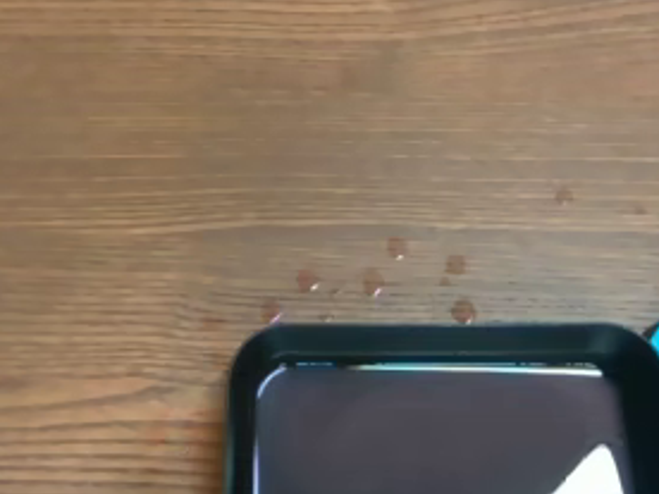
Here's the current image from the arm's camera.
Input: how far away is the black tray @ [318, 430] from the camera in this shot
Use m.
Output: The depth of the black tray @ [318, 430] is 0.357 meters.
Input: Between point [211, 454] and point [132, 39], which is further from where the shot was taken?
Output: Of the two, point [132, 39] and point [211, 454], the farther is point [132, 39].
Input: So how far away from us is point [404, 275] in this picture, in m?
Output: Relative to the camera, point [404, 275] sits at a depth of 0.396 meters.
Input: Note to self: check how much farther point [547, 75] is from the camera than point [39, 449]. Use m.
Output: Point [547, 75] sits deeper in the scene than point [39, 449], by 0.087 meters.
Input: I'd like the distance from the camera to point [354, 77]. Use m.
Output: The distance from the camera to point [354, 77] is 0.448 meters.
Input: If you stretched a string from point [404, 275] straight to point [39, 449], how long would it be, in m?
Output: The 3D distance between point [404, 275] and point [39, 449] comes to 0.196 meters.
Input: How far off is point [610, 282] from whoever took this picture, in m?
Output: In this image, the depth of point [610, 282] is roughly 0.393 meters.
